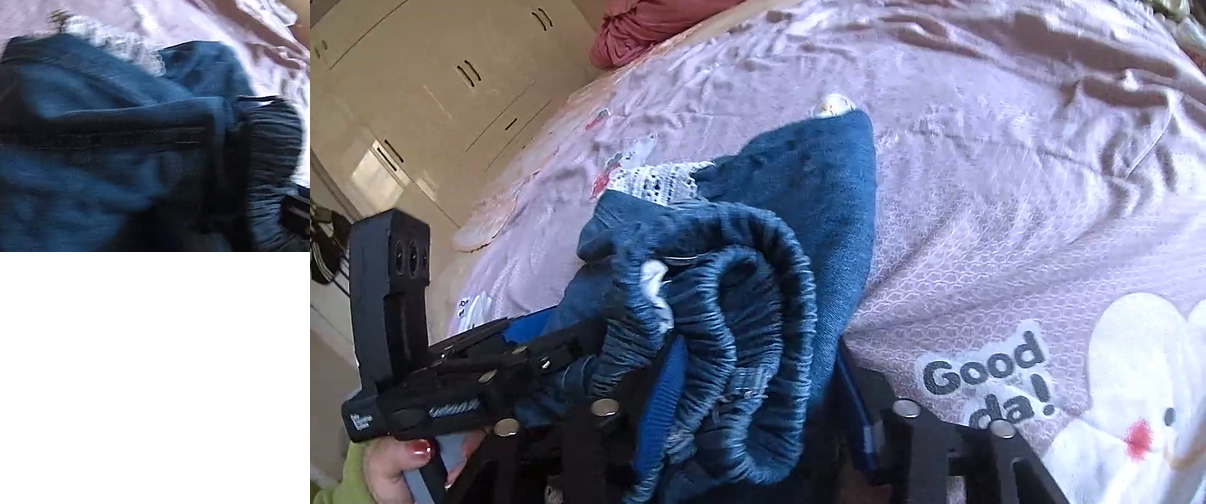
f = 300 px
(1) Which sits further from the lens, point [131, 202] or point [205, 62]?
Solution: Point [205, 62].
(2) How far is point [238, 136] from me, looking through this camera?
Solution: 12 centimetres.
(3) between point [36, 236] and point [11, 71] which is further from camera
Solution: Point [11, 71].
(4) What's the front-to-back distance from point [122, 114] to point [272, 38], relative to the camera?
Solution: 29 centimetres.
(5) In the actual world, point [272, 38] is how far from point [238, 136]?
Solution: 34 centimetres.
